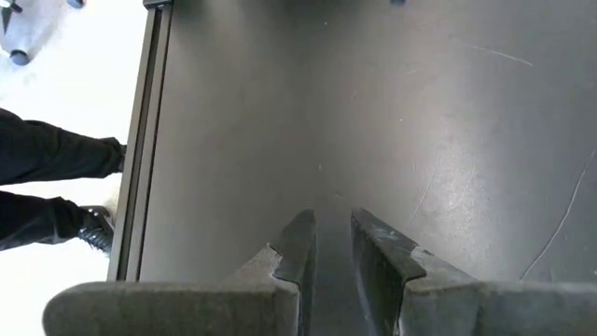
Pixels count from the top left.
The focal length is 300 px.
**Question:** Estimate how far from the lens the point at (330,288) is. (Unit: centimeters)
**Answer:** Its depth is about 15.8 cm.

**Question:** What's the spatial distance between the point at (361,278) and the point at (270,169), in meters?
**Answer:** My estimate is 0.105 m.

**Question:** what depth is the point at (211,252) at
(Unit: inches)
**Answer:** Somewhere near 6.9 in.

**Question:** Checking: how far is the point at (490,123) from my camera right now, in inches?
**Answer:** 6.6 in from the camera.

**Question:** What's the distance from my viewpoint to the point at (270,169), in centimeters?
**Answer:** Looks like 18.3 cm.

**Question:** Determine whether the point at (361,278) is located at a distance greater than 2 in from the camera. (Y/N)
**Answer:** Y

